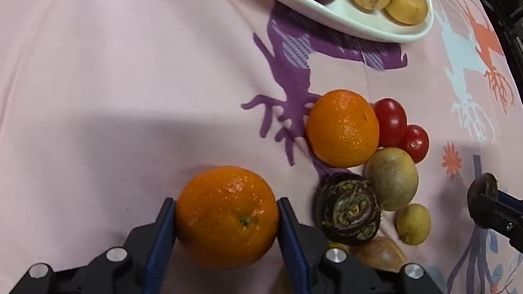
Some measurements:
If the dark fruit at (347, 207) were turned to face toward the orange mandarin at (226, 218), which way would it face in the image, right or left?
left
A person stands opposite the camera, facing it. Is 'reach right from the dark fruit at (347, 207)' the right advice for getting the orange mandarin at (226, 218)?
yes
